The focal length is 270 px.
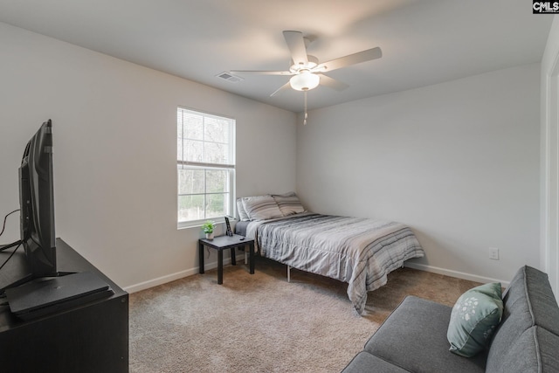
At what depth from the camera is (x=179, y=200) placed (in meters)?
3.37

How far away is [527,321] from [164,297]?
2.82 m

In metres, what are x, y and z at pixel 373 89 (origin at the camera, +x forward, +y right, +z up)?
(3.67, 1.29, 1.33)

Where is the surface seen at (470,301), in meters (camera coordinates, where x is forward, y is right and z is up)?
(1.32, 0.94, -0.57)

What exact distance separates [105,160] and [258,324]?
2.17 meters

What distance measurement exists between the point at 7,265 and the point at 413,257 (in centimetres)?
371

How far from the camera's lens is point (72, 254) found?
1.68m

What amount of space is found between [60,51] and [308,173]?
3603 mm

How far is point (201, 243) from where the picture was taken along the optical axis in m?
3.39

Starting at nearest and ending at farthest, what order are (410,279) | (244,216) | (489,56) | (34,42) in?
1. (34,42)
2. (489,56)
3. (410,279)
4. (244,216)

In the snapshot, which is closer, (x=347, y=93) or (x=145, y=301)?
(x=145, y=301)

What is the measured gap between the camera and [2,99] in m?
2.15

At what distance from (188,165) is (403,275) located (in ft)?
10.2

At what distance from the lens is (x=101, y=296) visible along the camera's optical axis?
3.33 feet

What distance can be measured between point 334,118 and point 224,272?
2.93 meters

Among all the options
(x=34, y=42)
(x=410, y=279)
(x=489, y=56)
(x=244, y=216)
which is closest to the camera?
(x=34, y=42)

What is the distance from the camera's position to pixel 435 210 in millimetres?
3504

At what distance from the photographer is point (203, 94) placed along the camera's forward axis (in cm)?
349

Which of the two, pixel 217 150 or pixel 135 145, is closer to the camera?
pixel 135 145

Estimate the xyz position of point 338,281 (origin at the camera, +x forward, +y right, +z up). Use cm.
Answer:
(321, 71, -114)

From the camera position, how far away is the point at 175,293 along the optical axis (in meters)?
2.84

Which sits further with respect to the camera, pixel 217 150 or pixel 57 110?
pixel 217 150

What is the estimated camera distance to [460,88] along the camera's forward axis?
10.8 ft
